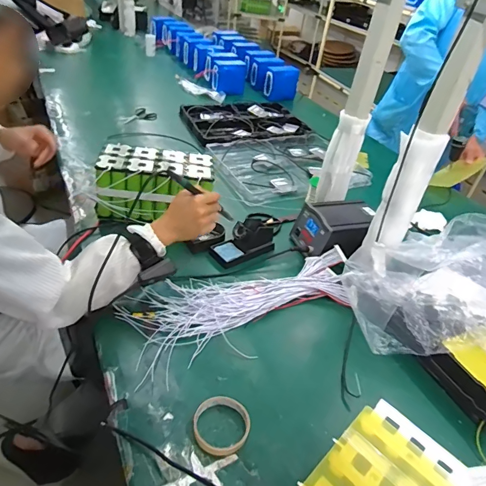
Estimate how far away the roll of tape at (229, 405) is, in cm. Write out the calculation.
Endpoints: (221, 395), (221, 457)
True size ≈ 9.4 cm
Size in the image = 457 - 395 = 62 px
Focal length ≈ 380 px
Distance from the camera = focal length · true size / size in the image = 380 · 9.4 / 62 = 57.6 cm
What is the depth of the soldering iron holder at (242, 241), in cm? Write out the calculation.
Endpoints: (209, 253), (280, 224)
True size ≈ 18.2 cm
Size in the image = √((280 - 209)² + (253 - 224)²) = 77 px
Distance from the camera = focal length · true size / size in the image = 380 · 18.2 / 77 = 89.8 cm
